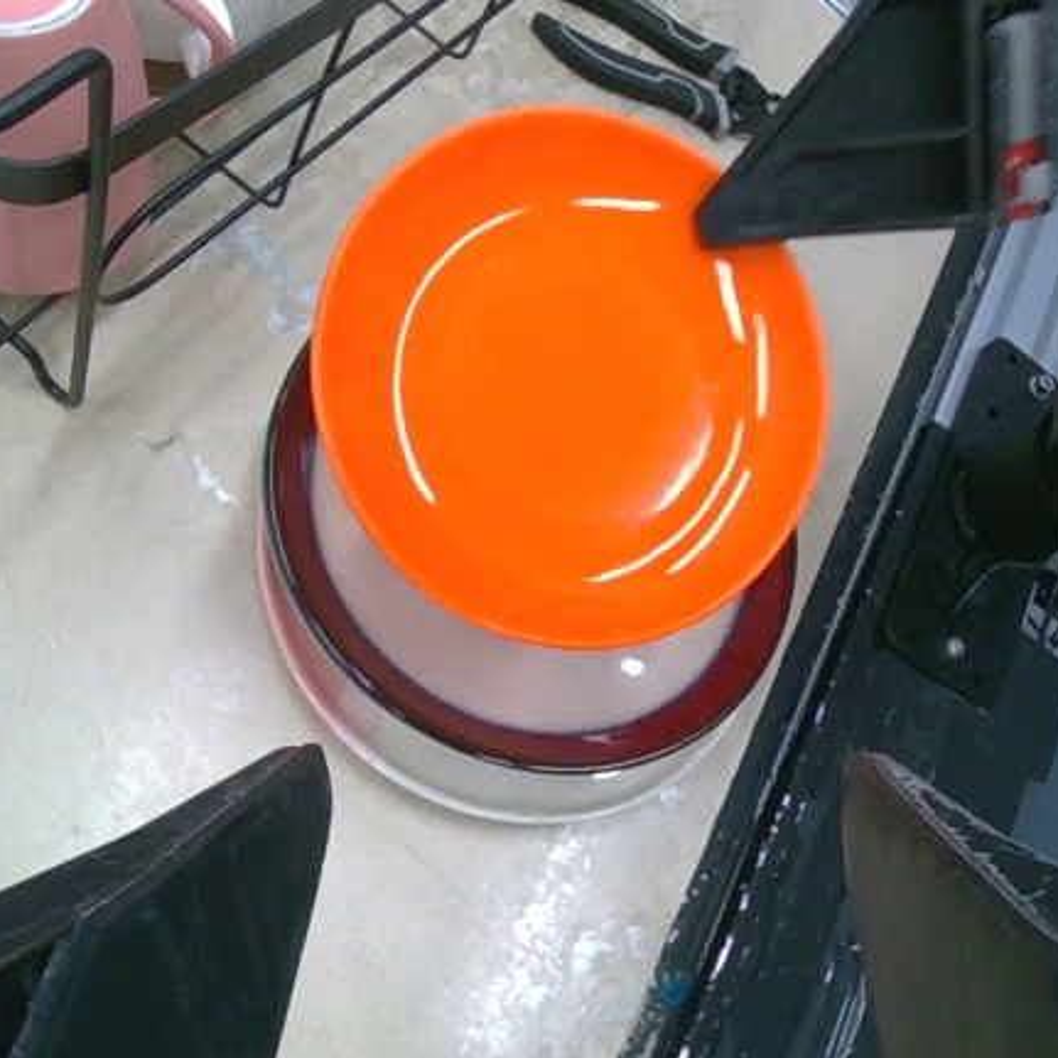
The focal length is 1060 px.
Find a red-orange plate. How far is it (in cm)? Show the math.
Position in the image: (565, 366)
Edge pixels: (395, 174), (742, 588)
Size in pixels = √((742 − 395)² + (588 − 174)²) = 540 px
Actual size ≈ 14.5 cm
Depth = focal length × actual size ÷ size in pixels = 1060 × 14.5 ÷ 540 = 28.5 cm
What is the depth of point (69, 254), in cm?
32.6
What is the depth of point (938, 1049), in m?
0.10
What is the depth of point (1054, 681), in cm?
52.3
